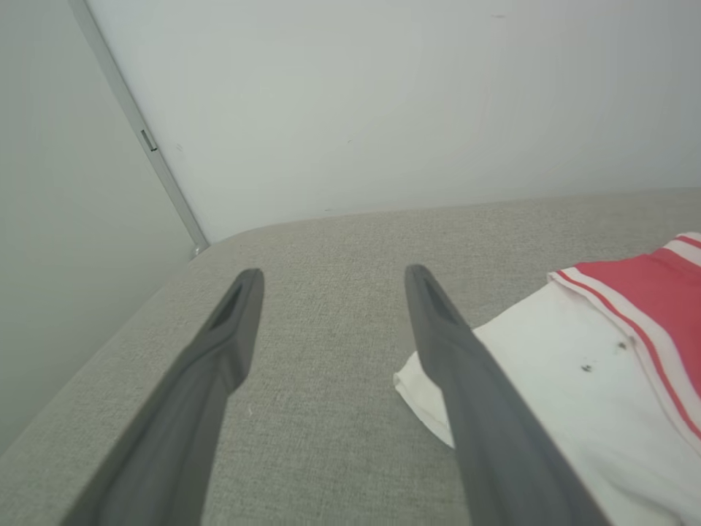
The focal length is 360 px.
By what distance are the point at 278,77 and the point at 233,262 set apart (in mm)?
289

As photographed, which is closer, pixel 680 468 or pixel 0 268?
pixel 680 468

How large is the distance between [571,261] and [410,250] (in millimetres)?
122

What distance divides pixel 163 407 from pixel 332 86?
0.507 m

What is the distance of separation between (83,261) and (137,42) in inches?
13.20

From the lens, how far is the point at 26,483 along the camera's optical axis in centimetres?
21.5

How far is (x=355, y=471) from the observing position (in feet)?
0.552

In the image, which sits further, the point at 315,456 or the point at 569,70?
the point at 569,70

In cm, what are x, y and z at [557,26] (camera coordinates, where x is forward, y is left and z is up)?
(39.1, -23.9, 27.3)

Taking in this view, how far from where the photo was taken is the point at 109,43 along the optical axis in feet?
1.719

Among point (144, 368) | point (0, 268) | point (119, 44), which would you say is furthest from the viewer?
point (119, 44)

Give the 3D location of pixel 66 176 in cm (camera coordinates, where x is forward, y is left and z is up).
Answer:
(46.9, 38.5, 11.7)

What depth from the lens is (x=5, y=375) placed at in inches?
15.39

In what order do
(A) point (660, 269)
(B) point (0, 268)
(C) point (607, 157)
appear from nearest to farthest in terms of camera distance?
1. (A) point (660, 269)
2. (B) point (0, 268)
3. (C) point (607, 157)

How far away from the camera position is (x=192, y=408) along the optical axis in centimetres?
6.9

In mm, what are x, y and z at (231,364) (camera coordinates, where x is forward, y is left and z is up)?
(82, 27, -23)

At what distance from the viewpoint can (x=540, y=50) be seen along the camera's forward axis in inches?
16.10

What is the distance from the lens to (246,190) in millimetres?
627

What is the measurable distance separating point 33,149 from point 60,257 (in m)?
0.140

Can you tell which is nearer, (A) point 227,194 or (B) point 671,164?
(B) point 671,164

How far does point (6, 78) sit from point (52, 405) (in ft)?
1.316

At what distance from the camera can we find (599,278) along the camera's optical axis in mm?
217

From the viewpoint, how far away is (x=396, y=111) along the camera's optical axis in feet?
1.605
